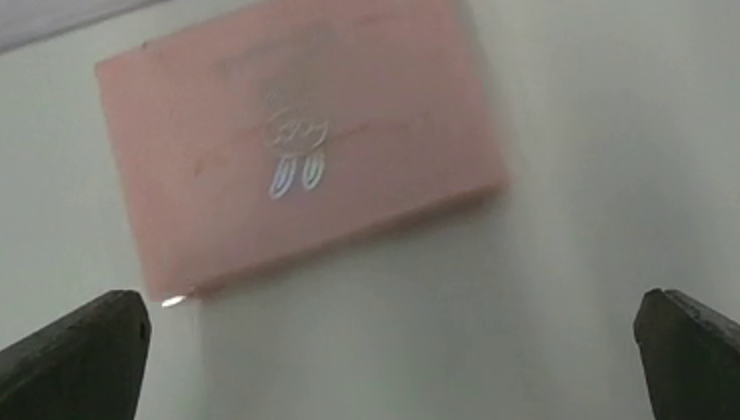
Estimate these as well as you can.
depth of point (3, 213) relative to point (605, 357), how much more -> 0.028 metres farther.
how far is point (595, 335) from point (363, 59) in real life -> Roughly 0.067 metres.
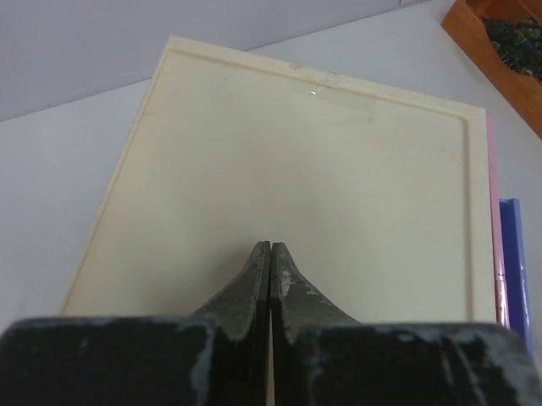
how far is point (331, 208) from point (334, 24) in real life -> Roughly 0.456 metres.
